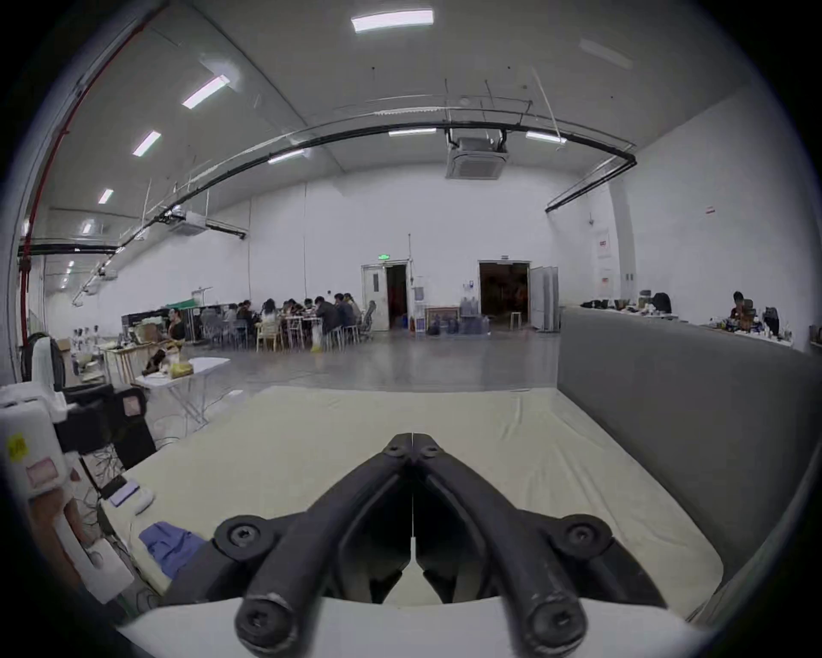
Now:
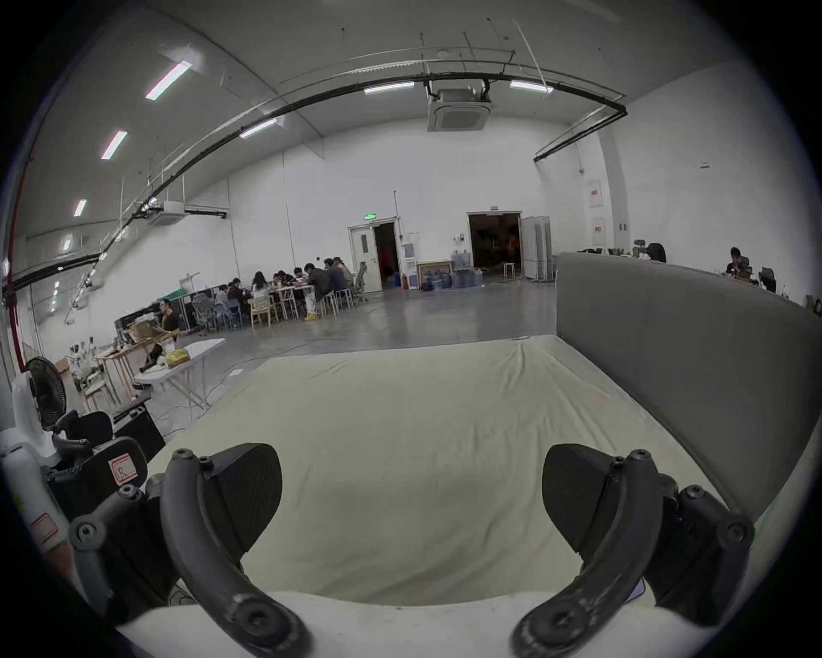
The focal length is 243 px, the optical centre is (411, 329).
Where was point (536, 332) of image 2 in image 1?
[537, 384]
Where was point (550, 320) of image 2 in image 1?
[552, 372]
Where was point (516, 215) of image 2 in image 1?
[526, 265]
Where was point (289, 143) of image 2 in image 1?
[313, 174]
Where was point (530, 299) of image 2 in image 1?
[534, 350]
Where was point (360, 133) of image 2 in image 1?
[381, 173]
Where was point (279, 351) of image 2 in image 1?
[281, 378]
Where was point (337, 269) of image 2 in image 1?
[346, 304]
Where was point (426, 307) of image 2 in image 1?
[431, 351]
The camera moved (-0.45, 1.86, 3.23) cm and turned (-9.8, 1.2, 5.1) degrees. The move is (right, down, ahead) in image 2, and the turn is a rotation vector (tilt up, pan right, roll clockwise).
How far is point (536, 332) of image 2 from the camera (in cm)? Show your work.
Same point in image 1: (537, 384)
Lens distortion: too large to triangulate
Estimated depth ≈ 280.8 cm
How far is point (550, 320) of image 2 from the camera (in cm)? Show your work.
Same point in image 1: (552, 372)
Lens distortion: too large to triangulate
Estimated depth ≈ 313.0 cm
